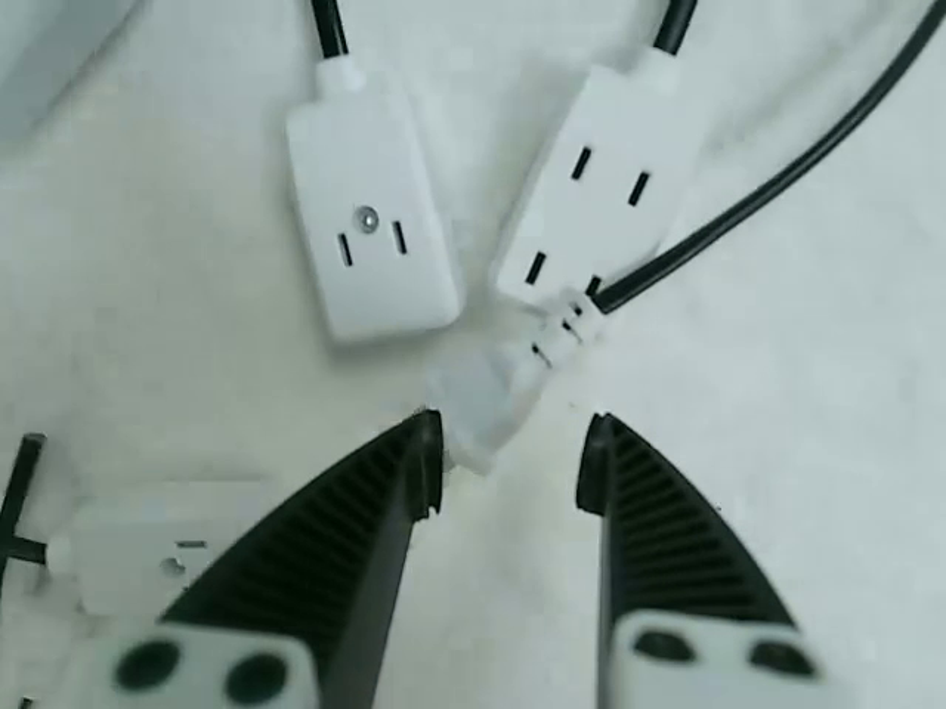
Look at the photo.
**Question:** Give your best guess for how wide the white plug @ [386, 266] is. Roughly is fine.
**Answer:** 3 centimeters

